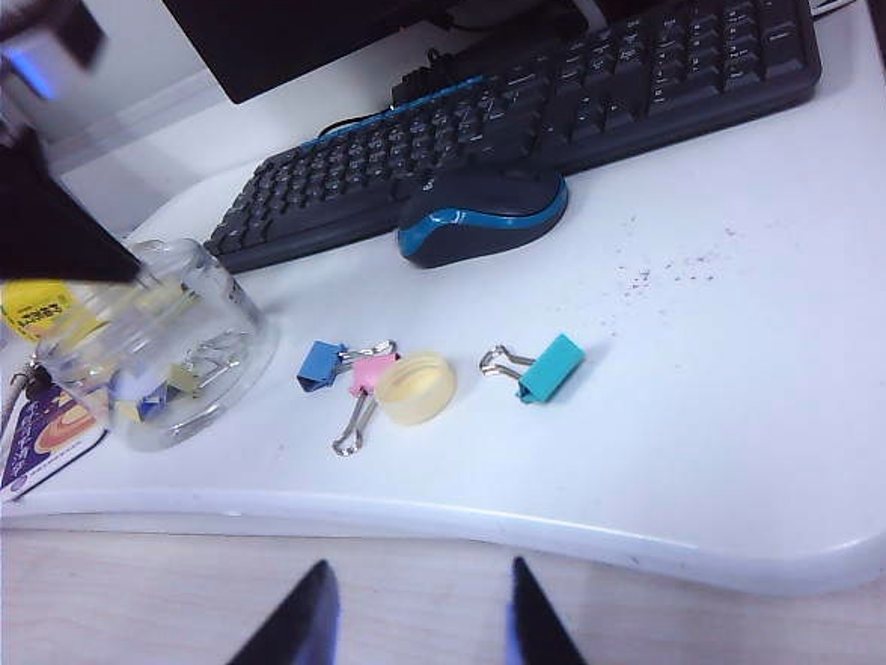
Is the pink clip at (x=369, y=367) located at the right of the gripper, in this picture?
nope
Is the mouse less than 20 cm from where the fingers end?
nope
To center the gripper on the teal clip at (x=550, y=370), go left or right?
right
how far away is the pink clip at (x=369, y=367) from the camera in this shot
Answer in cm.
30.9
